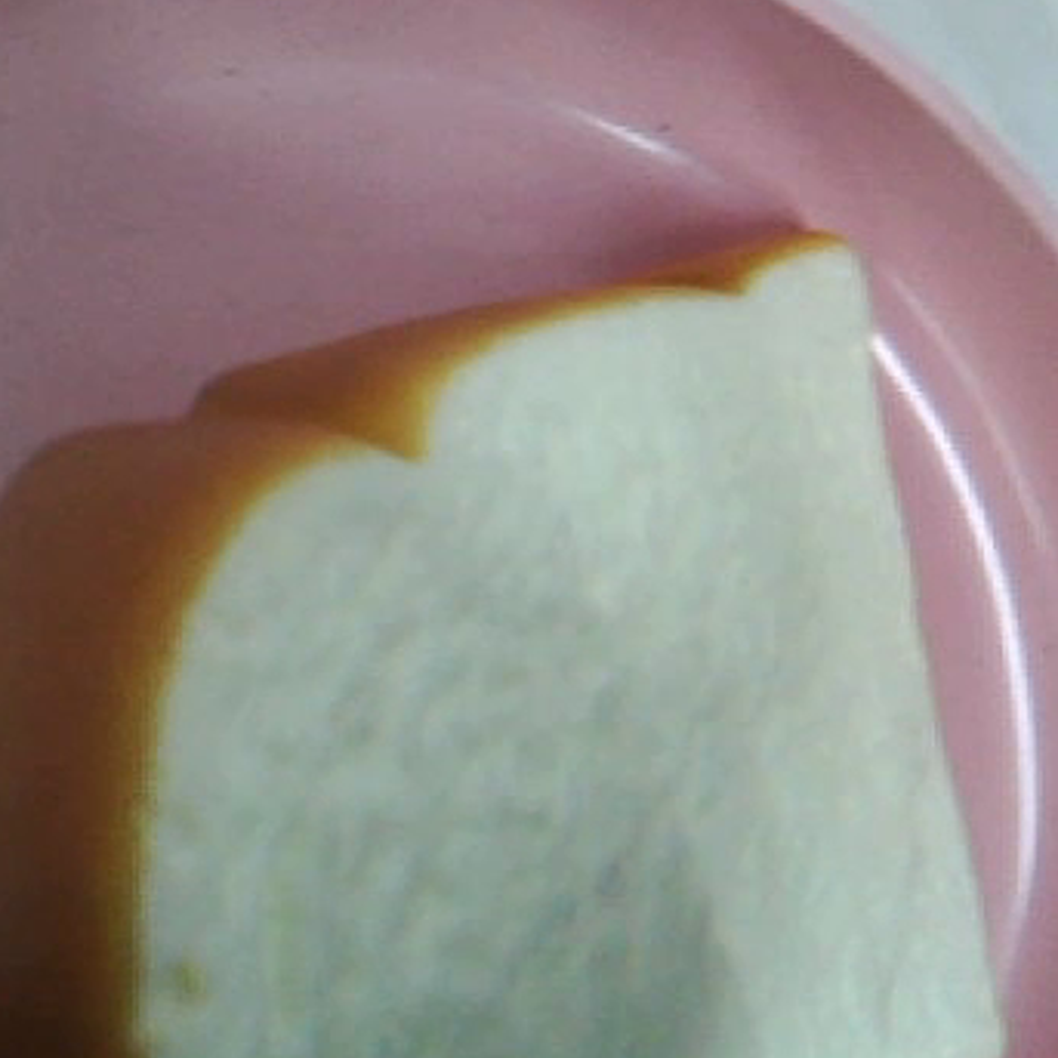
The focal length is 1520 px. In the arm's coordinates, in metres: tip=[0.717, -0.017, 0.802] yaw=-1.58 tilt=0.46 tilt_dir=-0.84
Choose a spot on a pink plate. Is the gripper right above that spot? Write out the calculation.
Pink plate: pixel (57, 143)
Where the gripper would land: (388, 757)
Offset right in the image: about -0.039 m
Offset up in the image: about 0.070 m
Image right, in the arm's axes = (cos(yaw), sin(yaw)) = (cos(-1.58), sin(-1.58)) = (-0.009, -1.000)
Image up, in the arm's axes = (-sin(yaw), cos(yaw)) = (1.000, -0.009)
Move = offset right * image right + offset up * image up = -0.039 * (-0.009, -1.000) + 0.070 * (1.000, -0.009) = (0.070, 0.038) m
Goal = tip + move = (0.717, -0.017) + (0.070, 0.038) = (0.787, 0.021) m
Length of the move = sqrt(0.070^2 + 0.038^2) = 0.080 m
Lined up (within 0.02 m)? 0.080 >= 0.02, so no
